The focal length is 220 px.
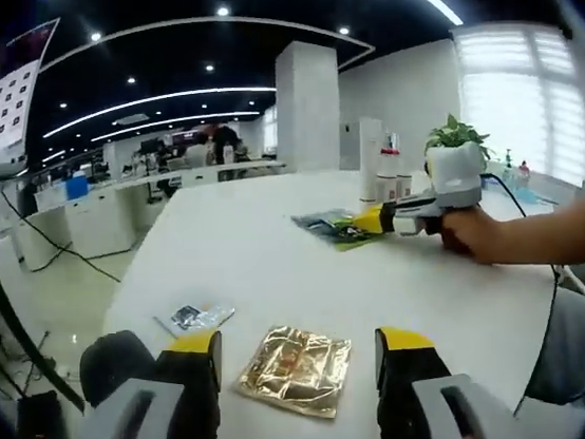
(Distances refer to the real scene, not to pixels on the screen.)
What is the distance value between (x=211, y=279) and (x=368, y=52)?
354.3cm

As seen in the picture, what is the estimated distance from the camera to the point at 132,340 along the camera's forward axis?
11.0 centimetres

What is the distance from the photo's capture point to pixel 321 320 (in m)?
0.155

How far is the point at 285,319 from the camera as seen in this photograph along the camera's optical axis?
159 mm

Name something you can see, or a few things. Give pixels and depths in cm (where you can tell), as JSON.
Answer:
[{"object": "potted plant", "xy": [454, 140], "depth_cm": 88.1}, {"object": "bottles", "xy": [385, 173], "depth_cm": 34.1}, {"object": "gold foil sachet", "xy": [297, 369], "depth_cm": 10.6}, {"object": "green sachet", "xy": [333, 227], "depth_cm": 34.3}, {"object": "small clear sachet", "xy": [193, 317]}]

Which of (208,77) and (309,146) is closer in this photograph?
(309,146)

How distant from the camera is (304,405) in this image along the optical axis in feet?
0.272

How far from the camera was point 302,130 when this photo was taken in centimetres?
260.8

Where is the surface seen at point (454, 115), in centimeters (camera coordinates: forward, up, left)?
(180.7, 118.7, -180.1)

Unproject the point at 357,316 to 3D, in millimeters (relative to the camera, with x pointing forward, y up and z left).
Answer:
(156, -74, -50)

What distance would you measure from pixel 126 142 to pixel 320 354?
571.5 centimetres

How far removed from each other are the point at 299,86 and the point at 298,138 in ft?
2.310

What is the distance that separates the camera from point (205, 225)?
39.0 centimetres

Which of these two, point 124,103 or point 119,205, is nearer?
point 119,205

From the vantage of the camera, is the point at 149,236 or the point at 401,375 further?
the point at 149,236

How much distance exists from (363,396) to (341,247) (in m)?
0.201

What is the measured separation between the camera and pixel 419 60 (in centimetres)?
194.6

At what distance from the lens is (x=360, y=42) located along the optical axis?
2.229 m
